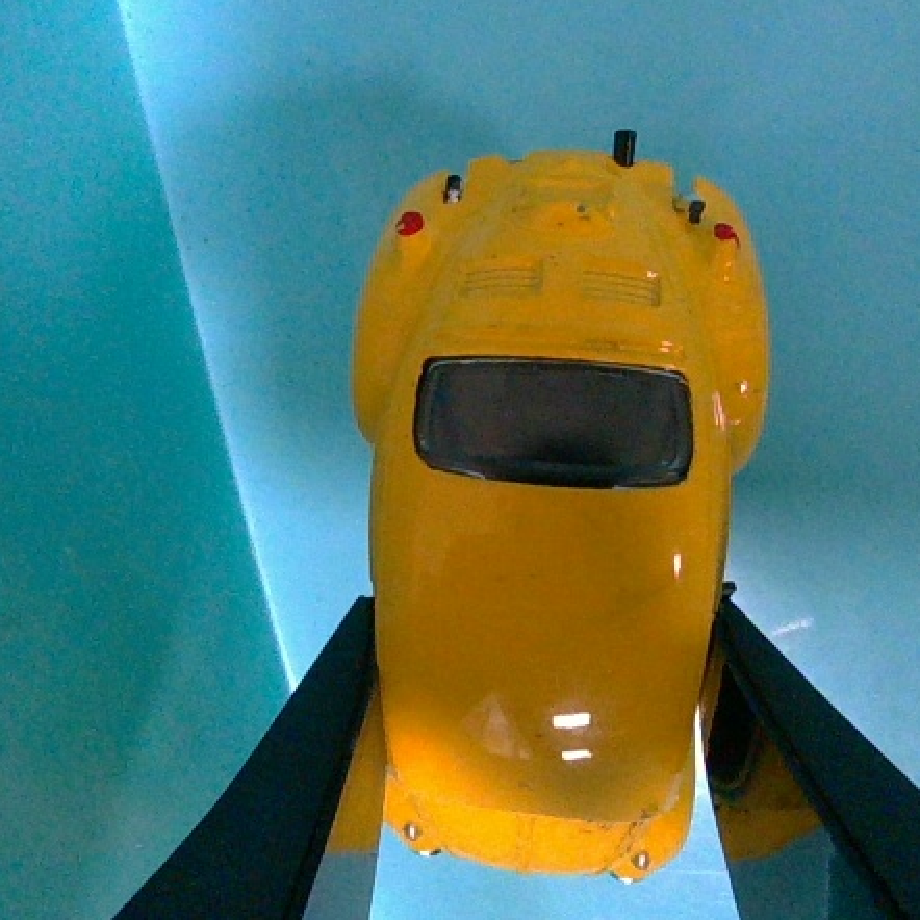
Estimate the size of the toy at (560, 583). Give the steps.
Physical span ≈ 8.1 cm
Endpoints: (560, 152), (560, 871)
Apparent span = 871 - 152 = 719 px
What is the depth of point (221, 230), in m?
0.134
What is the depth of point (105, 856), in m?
0.106
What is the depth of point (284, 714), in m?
0.075
